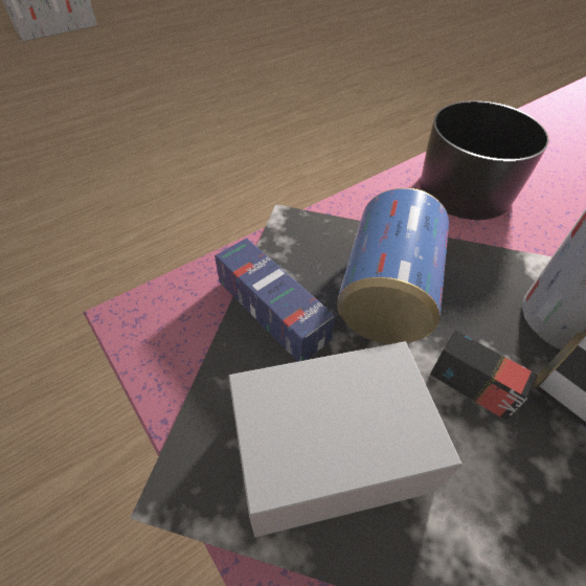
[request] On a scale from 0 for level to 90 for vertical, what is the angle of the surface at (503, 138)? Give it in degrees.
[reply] 87 deg
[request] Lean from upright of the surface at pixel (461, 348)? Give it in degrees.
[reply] 90 deg
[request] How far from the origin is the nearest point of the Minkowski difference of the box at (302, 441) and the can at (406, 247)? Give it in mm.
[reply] 29 mm
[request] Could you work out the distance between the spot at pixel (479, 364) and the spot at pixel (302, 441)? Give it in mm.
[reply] 137 mm
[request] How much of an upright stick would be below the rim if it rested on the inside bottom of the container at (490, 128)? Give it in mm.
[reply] 70 mm
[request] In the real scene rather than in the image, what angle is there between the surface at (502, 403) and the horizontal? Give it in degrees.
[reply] 90 deg
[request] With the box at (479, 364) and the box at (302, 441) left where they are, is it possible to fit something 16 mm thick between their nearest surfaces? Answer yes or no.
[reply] Yes
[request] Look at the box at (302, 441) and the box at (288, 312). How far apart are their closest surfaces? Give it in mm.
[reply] 28 mm
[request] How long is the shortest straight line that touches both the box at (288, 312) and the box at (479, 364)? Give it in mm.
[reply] 78 mm
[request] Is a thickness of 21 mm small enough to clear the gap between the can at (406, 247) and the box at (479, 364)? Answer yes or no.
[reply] No
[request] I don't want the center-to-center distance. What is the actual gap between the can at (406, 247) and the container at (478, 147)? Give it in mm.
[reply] 68 mm
